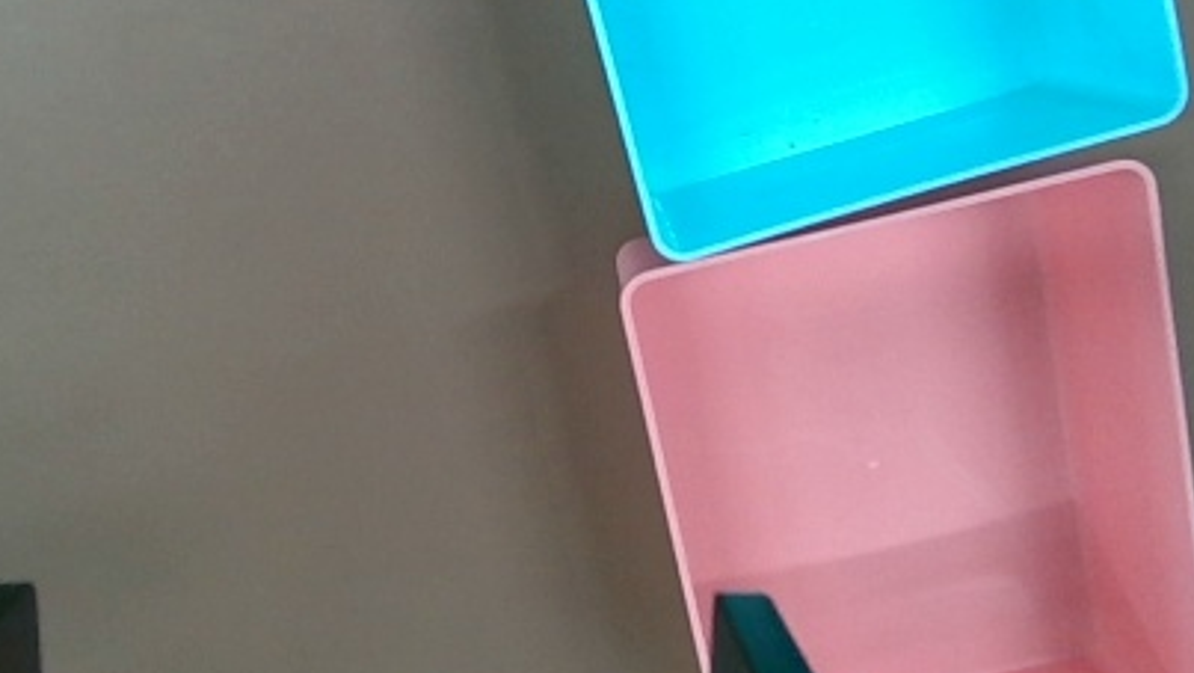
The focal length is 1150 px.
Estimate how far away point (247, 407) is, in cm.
62.3
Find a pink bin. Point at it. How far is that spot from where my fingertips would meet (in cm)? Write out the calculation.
Where the fingertips would meet: at (385, 618), depth: about 16.4 cm
Pink bin: at (916, 410), depth: about 61.9 cm
Forward = object depth - fingertip depth = 61.9 - 16.4 = 45.5 cm
Right of the fingertips: about 25.8 cm
Down from the fingertips: about 5.4 cm
Total distance = sqrt(forward^2 + right^2 + down^2) = sqrt(45.5^2 + 25.8^2 + 5.4^2) = 52.6 cm
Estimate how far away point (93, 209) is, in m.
0.60
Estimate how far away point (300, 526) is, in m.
0.64
